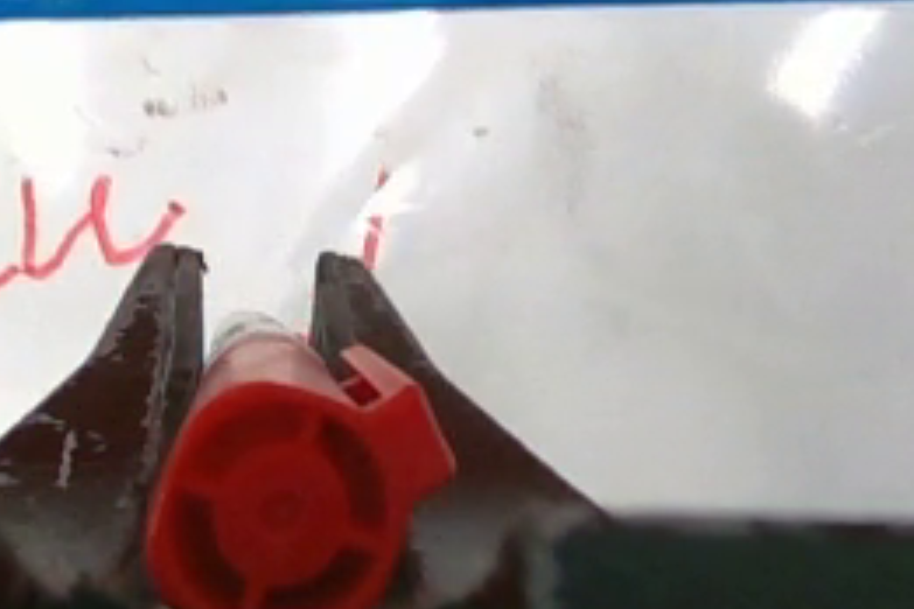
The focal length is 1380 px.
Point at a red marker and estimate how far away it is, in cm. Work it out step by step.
Location: (292, 477)
Opposite edges: (177, 442), (406, 541)
Size in pixels = sqrt((406 - 177)^2 + (541 - 442)^2) = 249 px
Physical size ≈ 1.4 cm
Distance = focal length * physical size / size in pixels = 1380 * 1.4 / 249 = 7.8 cm
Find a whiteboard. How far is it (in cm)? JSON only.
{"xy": [838, 239], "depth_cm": 22.1}
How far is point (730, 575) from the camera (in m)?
0.034
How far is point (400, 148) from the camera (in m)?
0.239
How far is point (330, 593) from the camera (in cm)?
7.5
